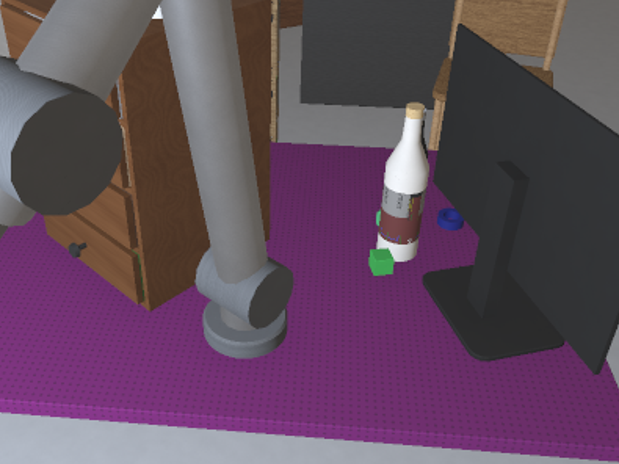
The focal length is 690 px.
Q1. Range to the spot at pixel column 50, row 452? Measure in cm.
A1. I'd estimate 182 centimeters.

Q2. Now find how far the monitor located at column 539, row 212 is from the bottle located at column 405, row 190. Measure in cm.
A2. Best guess: 26 centimeters.

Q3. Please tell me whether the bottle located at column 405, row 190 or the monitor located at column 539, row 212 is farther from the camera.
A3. It's the bottle.

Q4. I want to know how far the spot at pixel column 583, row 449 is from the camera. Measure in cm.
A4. That's 100 centimeters.

